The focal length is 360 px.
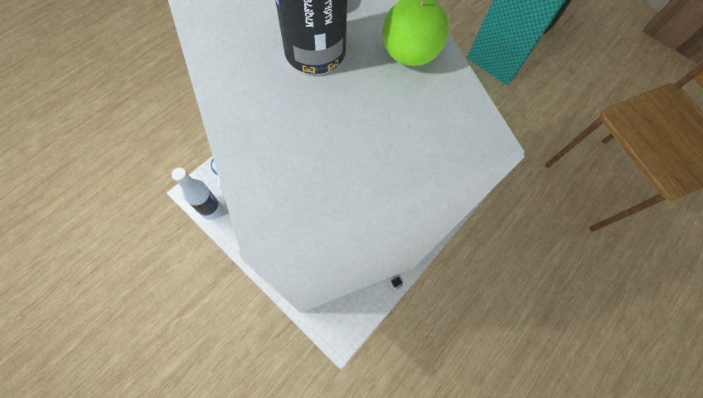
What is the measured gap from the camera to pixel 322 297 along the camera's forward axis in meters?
0.81

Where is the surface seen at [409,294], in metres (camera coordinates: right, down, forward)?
(0.260, 0.433, 1.643)

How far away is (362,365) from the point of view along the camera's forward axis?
1.53 m

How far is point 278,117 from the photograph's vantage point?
41.0cm

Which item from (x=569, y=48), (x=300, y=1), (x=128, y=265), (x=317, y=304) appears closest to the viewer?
(x=300, y=1)

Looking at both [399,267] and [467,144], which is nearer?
[467,144]

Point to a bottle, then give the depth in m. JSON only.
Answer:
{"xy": [197, 195], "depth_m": 0.868}

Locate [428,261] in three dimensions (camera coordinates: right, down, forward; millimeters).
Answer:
(208, 169, 985)

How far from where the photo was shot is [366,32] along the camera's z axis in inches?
18.19

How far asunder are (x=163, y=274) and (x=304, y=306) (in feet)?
3.57

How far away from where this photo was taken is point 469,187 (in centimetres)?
43.3

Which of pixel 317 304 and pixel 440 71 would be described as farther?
pixel 317 304

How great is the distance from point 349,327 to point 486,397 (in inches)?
37.46

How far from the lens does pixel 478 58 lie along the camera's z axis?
2112mm

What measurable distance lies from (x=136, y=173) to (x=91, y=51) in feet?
2.87

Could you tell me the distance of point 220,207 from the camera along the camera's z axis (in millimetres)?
1002

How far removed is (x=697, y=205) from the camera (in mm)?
1870

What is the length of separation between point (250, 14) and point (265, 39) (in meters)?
0.05
